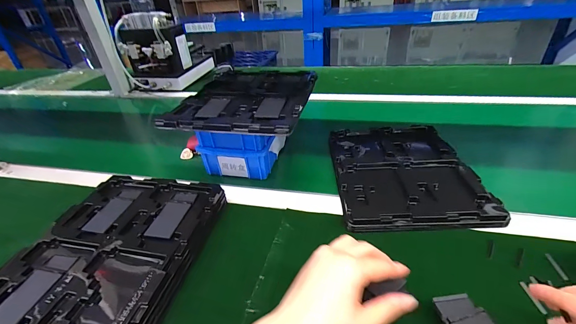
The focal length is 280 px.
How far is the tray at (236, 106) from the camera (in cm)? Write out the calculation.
Opposite edges: (155, 117), (298, 119)
Actual size ≈ 26.4 cm
Size in the image = √((298 − 155)² + (119 − 117)²) = 143 px
Distance = focal length × actual size / size in the image = 280 × 26.4 / 143 = 51.7 cm
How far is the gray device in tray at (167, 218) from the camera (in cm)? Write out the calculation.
Opposite edges: (187, 192), (155, 237)
Actual size ≈ 8.1 cm
Size in the image = √((187 − 155)² + (237 − 192)²) = 55 px
Distance = focal length × actual size / size in the image = 280 × 8.1 / 55 = 41.2 cm
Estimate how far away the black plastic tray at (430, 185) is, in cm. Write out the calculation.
Opposite edges: (341, 209), (504, 204)
Actual size ≈ 28.6 cm
Size in the image = √((504 − 341)² + (209 − 204)²) = 163 px
Distance = focal length × actual size / size in the image = 280 × 28.6 / 163 = 49.1 cm
